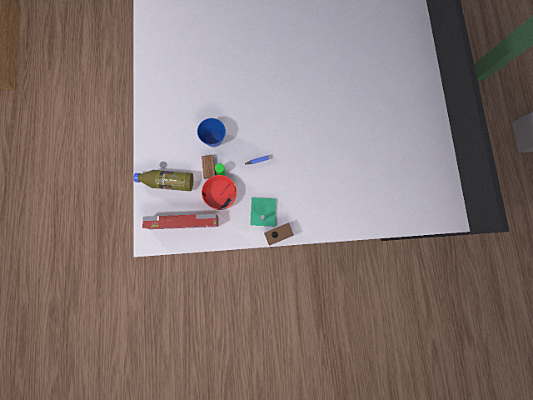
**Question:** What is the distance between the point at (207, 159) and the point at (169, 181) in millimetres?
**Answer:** Approximately 143 millimeters

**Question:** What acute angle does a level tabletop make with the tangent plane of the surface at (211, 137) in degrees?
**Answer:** Approximately 1 deg

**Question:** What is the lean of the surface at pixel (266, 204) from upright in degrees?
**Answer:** Approximately 84 deg

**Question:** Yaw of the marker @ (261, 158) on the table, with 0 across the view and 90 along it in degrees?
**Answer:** Approximately 17 deg

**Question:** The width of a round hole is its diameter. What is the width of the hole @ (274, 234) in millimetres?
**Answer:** Approximately 22 millimeters

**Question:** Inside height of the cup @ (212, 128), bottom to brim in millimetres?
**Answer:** Approximately 62 millimeters

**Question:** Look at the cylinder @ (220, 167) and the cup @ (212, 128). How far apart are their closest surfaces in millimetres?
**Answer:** Approximately 61 millimeters

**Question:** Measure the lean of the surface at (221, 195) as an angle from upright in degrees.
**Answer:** Approximately 90 deg

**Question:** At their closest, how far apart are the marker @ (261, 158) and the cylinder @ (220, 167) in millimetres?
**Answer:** Approximately 60 millimeters

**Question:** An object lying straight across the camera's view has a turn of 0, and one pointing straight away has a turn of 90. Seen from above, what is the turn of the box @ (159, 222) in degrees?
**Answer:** Approximately 3 deg

